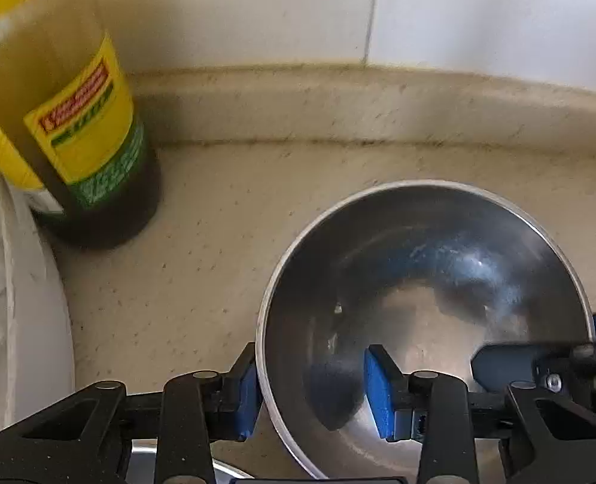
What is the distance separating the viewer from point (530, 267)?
14.3 cm

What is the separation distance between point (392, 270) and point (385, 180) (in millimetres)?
82

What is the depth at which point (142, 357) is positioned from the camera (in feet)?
0.60

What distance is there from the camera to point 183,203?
8.67 inches

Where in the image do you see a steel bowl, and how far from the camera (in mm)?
[425, 300], 158 mm

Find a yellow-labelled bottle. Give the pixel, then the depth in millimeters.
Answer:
(20,50), 105 millimeters

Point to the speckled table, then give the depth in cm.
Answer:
[200,253], 20.7 cm

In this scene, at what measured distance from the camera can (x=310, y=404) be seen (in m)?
0.14

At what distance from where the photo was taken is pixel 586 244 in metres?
0.21

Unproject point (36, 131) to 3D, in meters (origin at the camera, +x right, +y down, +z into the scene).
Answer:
(-0.089, -0.037, 0.129)

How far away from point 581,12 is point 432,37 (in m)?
0.08

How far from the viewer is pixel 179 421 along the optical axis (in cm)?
7.9

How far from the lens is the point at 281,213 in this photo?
0.22 meters

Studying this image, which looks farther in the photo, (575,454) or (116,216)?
(116,216)

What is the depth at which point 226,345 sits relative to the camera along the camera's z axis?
186 mm

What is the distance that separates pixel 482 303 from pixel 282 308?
7.6 centimetres

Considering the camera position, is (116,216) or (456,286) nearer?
(456,286)

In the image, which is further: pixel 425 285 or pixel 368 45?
pixel 368 45

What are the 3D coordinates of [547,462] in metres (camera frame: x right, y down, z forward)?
(0.041, 0.037, 0.059)

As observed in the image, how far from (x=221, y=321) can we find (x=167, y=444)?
0.12 metres
